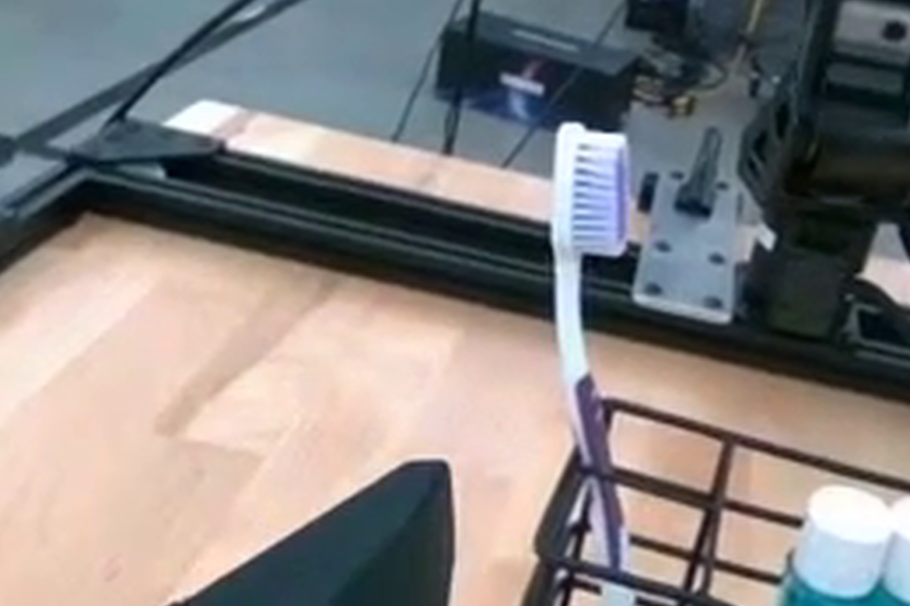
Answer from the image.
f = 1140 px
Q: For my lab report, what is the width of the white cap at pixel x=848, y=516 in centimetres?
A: Around 2.2 cm
